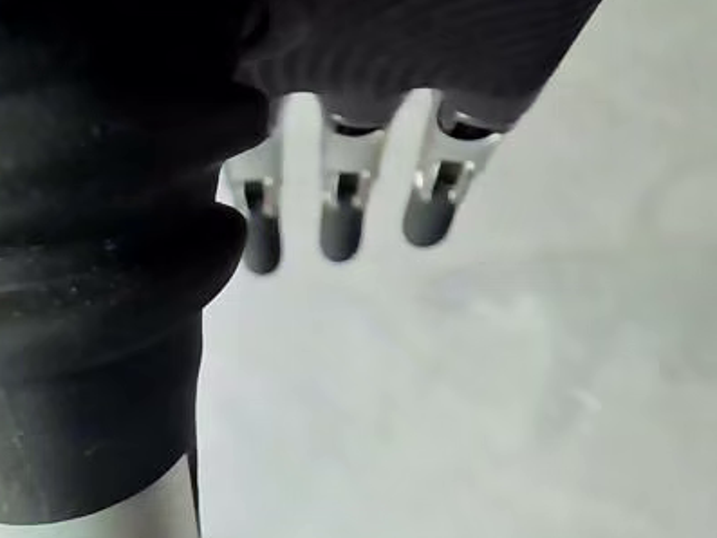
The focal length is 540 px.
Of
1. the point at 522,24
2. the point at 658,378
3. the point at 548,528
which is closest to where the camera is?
the point at 522,24

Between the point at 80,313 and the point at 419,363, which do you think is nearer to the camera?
the point at 80,313

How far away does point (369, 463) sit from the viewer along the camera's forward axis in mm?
281

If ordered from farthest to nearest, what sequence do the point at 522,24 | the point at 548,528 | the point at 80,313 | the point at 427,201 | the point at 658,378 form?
the point at 658,378 > the point at 548,528 > the point at 427,201 > the point at 522,24 > the point at 80,313

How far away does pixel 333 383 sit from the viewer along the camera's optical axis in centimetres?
28.9

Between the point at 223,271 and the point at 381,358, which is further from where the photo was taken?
the point at 381,358

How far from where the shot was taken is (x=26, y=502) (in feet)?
0.188

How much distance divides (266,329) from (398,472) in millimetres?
102

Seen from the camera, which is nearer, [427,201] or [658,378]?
[427,201]

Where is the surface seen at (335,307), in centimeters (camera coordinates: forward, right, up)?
(30.2, -1.4, -2.2)

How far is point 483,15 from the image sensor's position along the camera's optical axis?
85 millimetres

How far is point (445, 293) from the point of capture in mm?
324

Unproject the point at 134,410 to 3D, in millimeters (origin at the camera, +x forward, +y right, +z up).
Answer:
(60, -26, -16)

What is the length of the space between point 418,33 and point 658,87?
0.393 meters

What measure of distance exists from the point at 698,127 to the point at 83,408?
1.503 ft

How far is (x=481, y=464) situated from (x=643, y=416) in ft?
0.354

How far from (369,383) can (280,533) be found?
0.291ft

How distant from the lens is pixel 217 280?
0.208 feet

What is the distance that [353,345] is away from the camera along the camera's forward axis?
0.298m

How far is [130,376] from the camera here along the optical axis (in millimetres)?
58

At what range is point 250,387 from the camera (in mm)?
276

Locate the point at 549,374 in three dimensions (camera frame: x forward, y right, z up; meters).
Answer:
(0.327, 0.109, -0.062)
